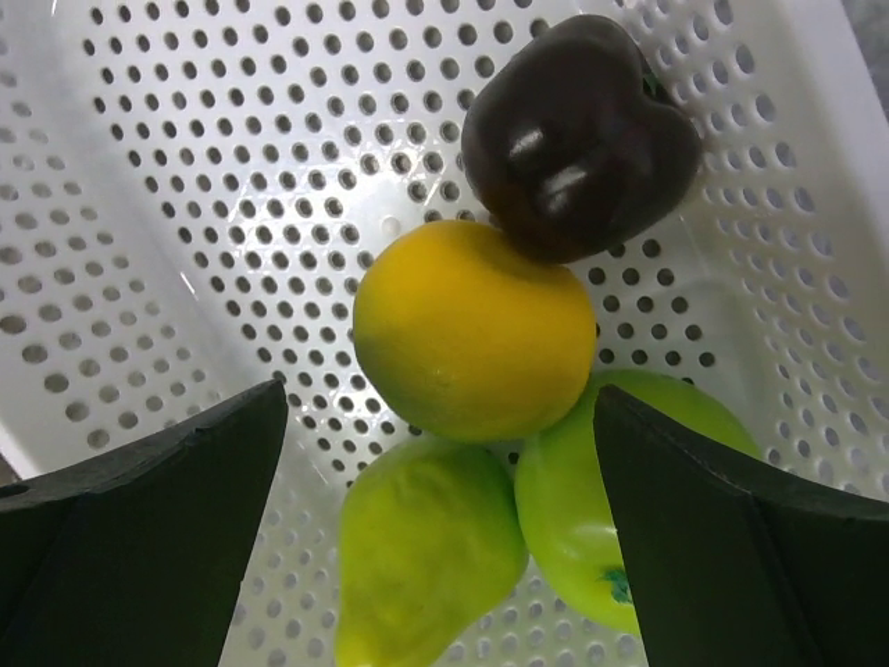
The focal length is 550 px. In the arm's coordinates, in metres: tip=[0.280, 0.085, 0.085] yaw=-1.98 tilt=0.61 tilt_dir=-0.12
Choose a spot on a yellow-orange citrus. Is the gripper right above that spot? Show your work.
Yellow-orange citrus: at (474, 328)
Spot straight below the gripper: (436, 396)
Error right in the image ~ 0.010 m
Error up in the image ~ 0.020 m
Image right, in the arm's axes = (cos(yaw), sin(yaw)) = (cos(-1.98), sin(-1.98)) = (-0.398, -0.917)
Image up, in the arm's axes = (-sin(yaw), cos(yaw)) = (0.917, -0.398)
Move = error right * image right + error up * image up = 0.010 * (-0.398, -0.917) + 0.020 * (0.917, -0.398) = (0.014, -0.017) m
New position = tip + move = (0.280, 0.085) + (0.014, -0.017) = (0.294, 0.068) m
Distance to move = sqrt(0.014**2 + (-0.017)**2) = 0.022 m
Lined up (within 0.02 m)? 0.022 >= 0.02, so no
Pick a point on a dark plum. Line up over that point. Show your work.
Dark plum: at (575, 131)
Spot straight below the gripper: (436, 396)
Error right in the image ~ 0.033 m
Error up in the image ~ 0.069 m
Image right, in the arm's axes = (cos(yaw), sin(yaw)) = (cos(-1.98), sin(-1.98)) = (-0.398, -0.917)
Image up, in the arm's axes = (-sin(yaw), cos(yaw)) = (0.917, -0.398)
Move = error right * image right + error up * image up = 0.033 * (-0.398, -0.917) + 0.069 * (0.917, -0.398) = (0.050, -0.058) m
New position = tip + move = (0.280, 0.085) + (0.050, -0.058) = (0.330, 0.027) m
Distance to move = sqrt(0.050**2 + (-0.058)**2) = 0.077 m
Lined up to begin with (within 0.02 m)? 0.077 >= 0.02, so no
